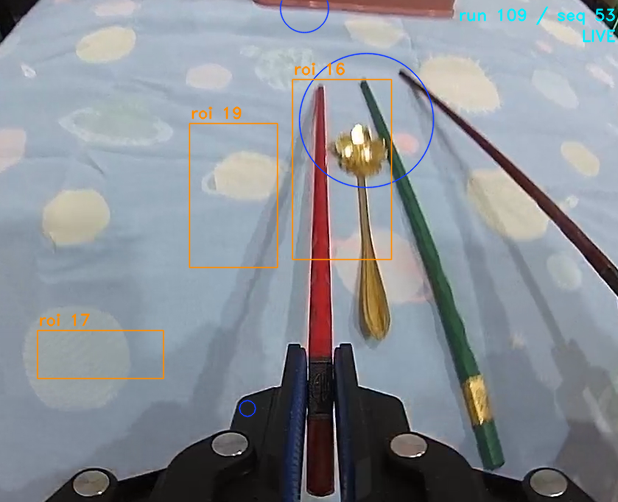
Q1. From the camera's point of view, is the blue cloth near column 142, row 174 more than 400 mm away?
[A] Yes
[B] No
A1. [B] No

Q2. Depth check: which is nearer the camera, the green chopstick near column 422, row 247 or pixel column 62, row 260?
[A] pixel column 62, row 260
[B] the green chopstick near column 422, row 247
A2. [A] pixel column 62, row 260

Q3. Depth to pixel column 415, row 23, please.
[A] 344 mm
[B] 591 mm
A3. [A] 344 mm

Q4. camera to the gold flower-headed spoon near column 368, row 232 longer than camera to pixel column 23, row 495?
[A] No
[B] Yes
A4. [B] Yes

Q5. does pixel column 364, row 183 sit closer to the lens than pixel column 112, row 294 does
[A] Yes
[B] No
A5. [B] No

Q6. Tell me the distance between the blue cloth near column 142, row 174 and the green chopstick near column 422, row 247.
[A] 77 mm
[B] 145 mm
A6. [B] 145 mm

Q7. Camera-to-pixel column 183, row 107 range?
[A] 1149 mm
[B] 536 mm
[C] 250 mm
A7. [C] 250 mm

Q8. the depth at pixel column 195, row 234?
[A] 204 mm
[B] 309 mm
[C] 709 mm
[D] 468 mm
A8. [A] 204 mm

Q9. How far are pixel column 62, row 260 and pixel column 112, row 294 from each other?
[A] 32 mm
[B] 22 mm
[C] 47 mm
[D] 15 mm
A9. [A] 32 mm

